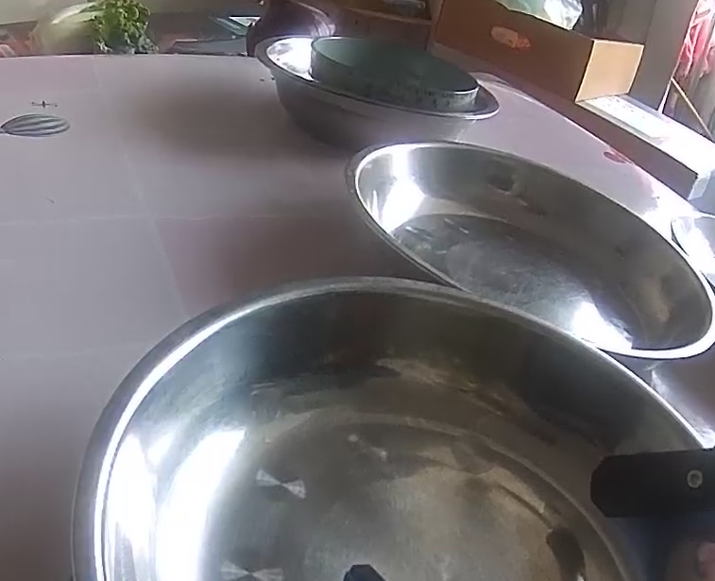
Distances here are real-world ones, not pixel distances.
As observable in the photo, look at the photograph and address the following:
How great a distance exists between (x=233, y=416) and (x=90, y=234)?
0.16 meters

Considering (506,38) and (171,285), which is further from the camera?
(506,38)

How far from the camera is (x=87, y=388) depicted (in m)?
0.22

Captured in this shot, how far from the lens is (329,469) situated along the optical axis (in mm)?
194

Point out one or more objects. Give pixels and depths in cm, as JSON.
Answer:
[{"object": "large steel bowl", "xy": [410, 509], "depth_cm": 19.4}]

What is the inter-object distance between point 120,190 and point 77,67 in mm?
240

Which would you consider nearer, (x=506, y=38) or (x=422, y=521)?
(x=422, y=521)

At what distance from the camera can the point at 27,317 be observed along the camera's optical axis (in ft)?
0.81

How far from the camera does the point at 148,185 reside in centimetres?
36.0

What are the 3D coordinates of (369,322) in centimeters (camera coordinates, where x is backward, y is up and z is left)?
(-21.6, -1.0, -0.4)

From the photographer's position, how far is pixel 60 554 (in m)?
0.17

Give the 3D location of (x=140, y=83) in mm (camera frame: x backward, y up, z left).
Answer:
(-507, 163, 158)

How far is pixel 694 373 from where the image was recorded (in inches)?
13.34

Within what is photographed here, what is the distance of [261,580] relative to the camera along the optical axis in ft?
0.53

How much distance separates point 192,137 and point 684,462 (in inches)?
13.60

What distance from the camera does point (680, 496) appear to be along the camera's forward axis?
0.575 feet

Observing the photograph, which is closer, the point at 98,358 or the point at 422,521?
the point at 422,521

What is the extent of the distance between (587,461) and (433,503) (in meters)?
0.06
